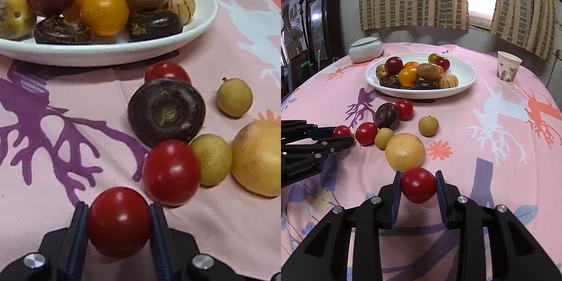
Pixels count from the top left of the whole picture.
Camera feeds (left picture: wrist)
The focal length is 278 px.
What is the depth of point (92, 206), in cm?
11.2
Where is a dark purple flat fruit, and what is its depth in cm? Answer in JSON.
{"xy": [166, 110], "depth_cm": 14.9}
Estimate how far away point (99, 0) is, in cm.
18.9
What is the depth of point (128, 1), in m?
0.200
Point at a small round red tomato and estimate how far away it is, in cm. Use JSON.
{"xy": [118, 229], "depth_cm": 10.2}
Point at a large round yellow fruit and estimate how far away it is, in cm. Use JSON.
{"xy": [266, 158], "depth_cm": 13.1}
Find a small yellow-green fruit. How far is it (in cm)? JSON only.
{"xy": [212, 159], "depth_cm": 13.8}
